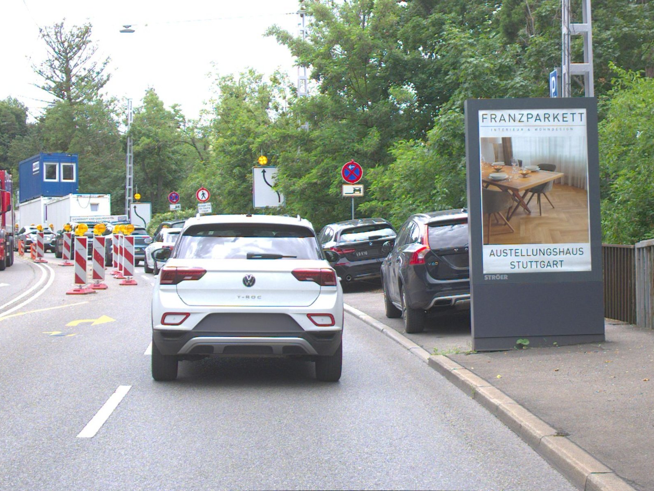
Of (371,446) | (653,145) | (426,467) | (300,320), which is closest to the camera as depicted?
(426,467)

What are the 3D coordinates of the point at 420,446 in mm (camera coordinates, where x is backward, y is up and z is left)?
(-9449, -1346, -634)

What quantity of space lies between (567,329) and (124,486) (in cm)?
753

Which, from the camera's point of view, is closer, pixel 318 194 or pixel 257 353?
pixel 257 353

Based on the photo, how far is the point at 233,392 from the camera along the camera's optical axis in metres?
12.4

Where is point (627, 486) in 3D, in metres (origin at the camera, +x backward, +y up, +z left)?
(-7.49, -1.28, -1.61)

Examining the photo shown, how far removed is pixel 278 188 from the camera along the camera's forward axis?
179 ft

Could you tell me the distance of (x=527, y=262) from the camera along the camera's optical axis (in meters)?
14.6

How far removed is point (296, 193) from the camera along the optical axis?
54614mm

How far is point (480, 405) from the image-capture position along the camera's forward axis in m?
11.6

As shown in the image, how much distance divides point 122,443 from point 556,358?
568 centimetres

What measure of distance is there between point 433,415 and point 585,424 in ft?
5.69

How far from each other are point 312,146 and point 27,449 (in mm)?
42303

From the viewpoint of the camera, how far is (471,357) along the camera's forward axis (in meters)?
14.4

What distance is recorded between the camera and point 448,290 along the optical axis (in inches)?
686

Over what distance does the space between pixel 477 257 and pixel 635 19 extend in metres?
16.6

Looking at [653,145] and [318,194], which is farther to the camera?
[318,194]

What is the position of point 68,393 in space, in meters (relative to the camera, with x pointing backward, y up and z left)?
(-12.35, -1.29, 2.27)

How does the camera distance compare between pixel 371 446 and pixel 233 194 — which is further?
pixel 233 194

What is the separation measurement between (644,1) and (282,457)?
2596 centimetres

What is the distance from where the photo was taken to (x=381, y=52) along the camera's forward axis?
4548cm

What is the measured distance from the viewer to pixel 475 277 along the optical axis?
17444 millimetres

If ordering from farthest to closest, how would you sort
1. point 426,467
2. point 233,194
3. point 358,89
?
point 233,194 → point 358,89 → point 426,467
